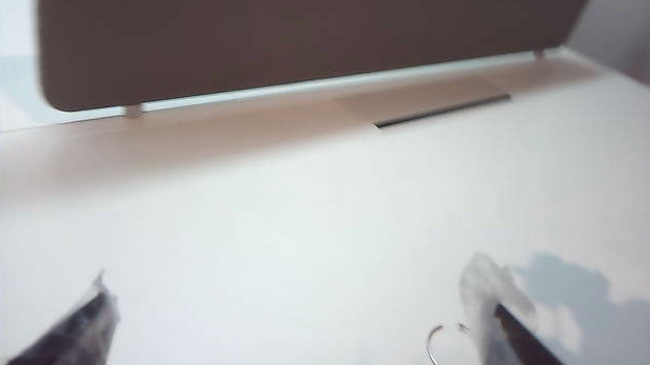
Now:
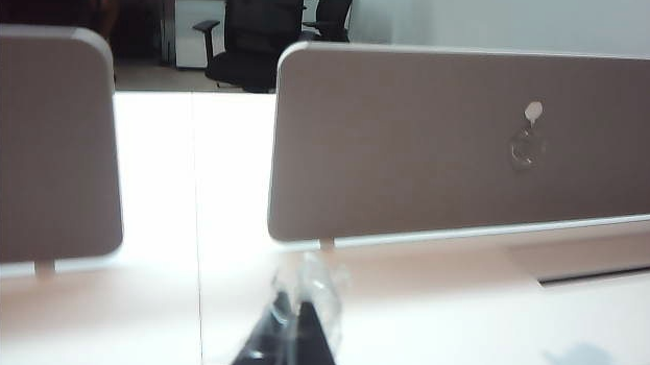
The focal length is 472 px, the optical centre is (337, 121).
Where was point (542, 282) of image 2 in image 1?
[378, 125]
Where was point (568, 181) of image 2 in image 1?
[401, 26]
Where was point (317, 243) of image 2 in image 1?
[118, 108]
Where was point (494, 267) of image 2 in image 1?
[333, 116]
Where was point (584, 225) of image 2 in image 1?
[413, 75]
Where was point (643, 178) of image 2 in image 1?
[464, 24]
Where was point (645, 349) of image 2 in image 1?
[477, 172]
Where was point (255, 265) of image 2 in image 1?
[30, 139]
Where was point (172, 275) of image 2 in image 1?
out of view
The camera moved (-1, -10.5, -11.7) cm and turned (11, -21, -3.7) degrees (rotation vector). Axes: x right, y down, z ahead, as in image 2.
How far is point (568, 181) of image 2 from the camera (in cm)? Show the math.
In image 1: (401, 26)
Lens distortion: small
Without the rotation = (401, 26) rotated by (-11, 21, 3.7) degrees = (596, 123)
Parallax in y = 123 − 181 = -58 px
Pixels from centre = 123 − 121 = 2 px
Depth = (focal length × move down − pixels from centre × move ahead) ÷ parallax = (472 × (-10.5) − 2 × (-11.7)) ÷ (-58) = (-4956 − (-23.4)) ÷ (-58) = -4932.6 ÷ (-58) = 85.0 cm
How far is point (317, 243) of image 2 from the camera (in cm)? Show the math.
In image 1: (118, 108)
Lens distortion: small
Without the rotation = (118, 108) rotated by (-11, 21, 3.7) degrees = (302, 190)
Parallax in y = 190 − 243 = -53 px
Pixels from centre = 190 − 121 = 69 px
Depth = (focal length × move down − pixels from centre × move ahead) ÷ parallax = (472 × (-10.5) − 69 × (-11.7)) ÷ (-53) = (-4956 − (-807.3)) ÷ (-53) = -4148.7 ÷ (-53) = 78.3 cm
